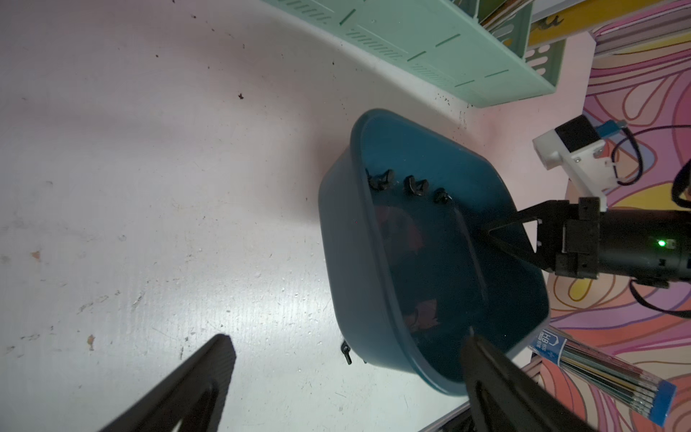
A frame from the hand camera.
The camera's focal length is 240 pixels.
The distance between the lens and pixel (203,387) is 3.1 inches.
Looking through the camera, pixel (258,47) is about 7.5 inches away.
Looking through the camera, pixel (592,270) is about 8.4 inches away.
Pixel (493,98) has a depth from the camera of 11.8 inches.
